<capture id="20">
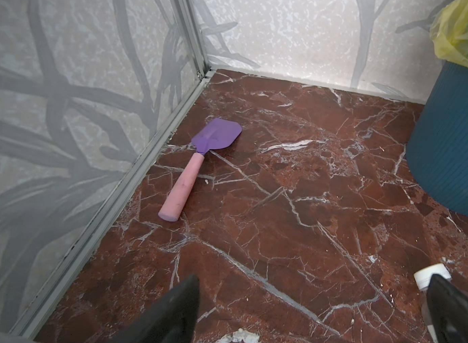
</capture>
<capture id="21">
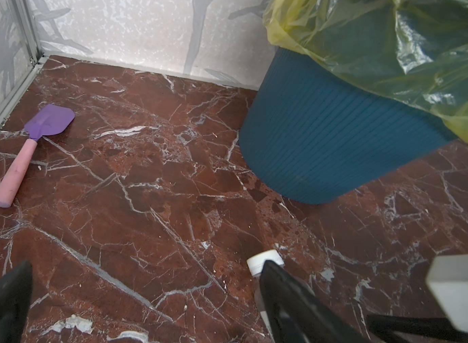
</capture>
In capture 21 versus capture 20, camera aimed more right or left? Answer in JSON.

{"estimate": "right"}

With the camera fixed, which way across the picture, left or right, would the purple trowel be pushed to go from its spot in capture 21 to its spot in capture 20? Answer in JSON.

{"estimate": "right"}

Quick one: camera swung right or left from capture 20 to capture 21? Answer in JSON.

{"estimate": "right"}

